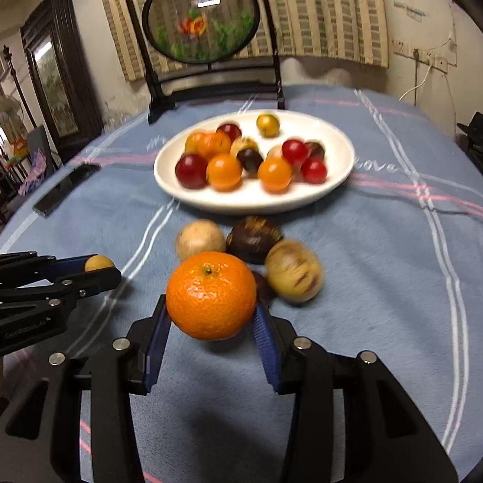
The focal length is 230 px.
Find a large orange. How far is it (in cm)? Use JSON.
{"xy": [212, 289], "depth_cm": 9.8}
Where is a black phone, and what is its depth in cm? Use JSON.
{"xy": [51, 200], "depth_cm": 35.4}
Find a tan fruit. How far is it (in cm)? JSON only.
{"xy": [295, 272], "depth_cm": 13.6}
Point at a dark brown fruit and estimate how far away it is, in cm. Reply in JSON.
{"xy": [252, 239], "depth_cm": 17.8}
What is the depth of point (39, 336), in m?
0.086
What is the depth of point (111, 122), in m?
1.349
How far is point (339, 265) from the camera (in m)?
0.164
